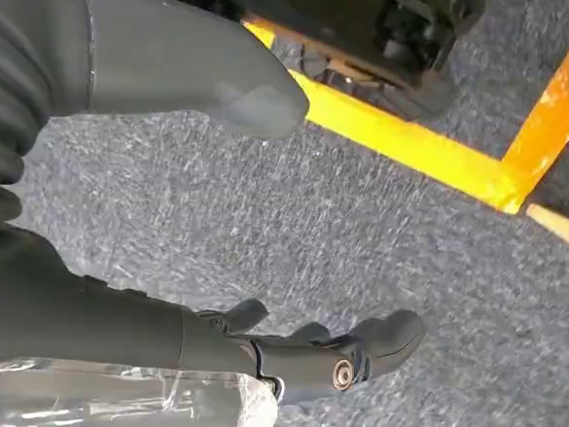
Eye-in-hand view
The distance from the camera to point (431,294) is 660 millimeters.
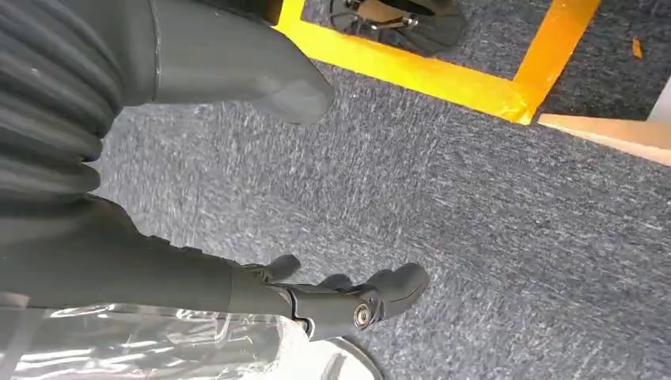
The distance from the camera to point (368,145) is 705 millimeters.
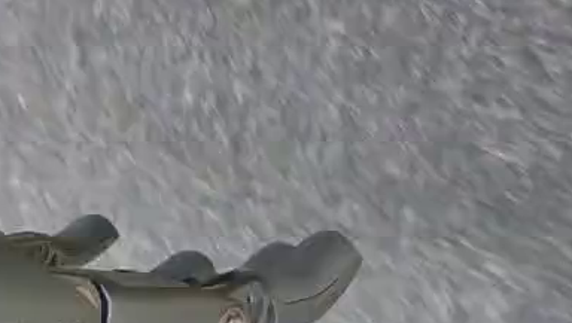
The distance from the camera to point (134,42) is 747 millimeters.
